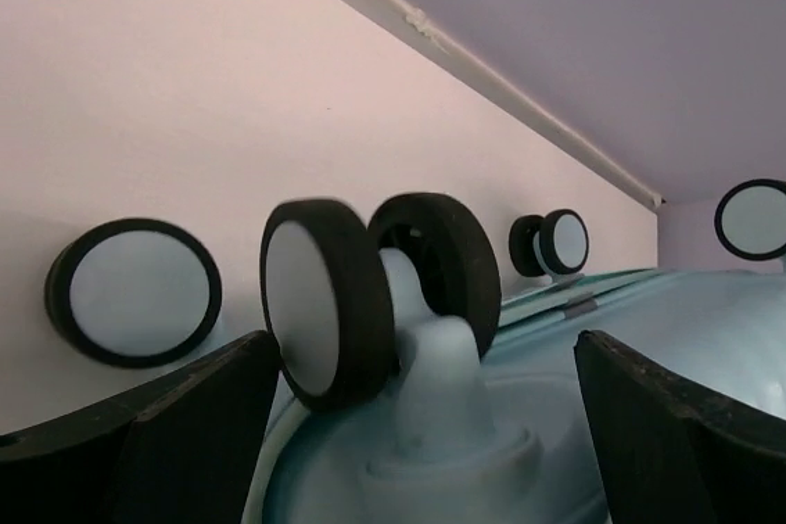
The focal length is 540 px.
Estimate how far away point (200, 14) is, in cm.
26.0
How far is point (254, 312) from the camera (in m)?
0.266
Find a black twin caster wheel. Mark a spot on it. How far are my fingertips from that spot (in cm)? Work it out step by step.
Where the fingertips would meet: pixel (422, 321), depth ≈ 14.9 cm
Black twin caster wheel: pixel (546, 246), depth ≈ 43.2 cm
Forward = object depth - fingertip depth = 43.2 - 14.9 = 28.3 cm
Right of the fingertips ≈ 8.9 cm
Down from the fingertips ≈ -3.0 cm
Straight-line distance = sqrt(forward^2 + right^2 + down^2) = sqrt(28.3^2 + 8.9^2 + (-3.0)^2) = 29.8 cm
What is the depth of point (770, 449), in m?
0.062
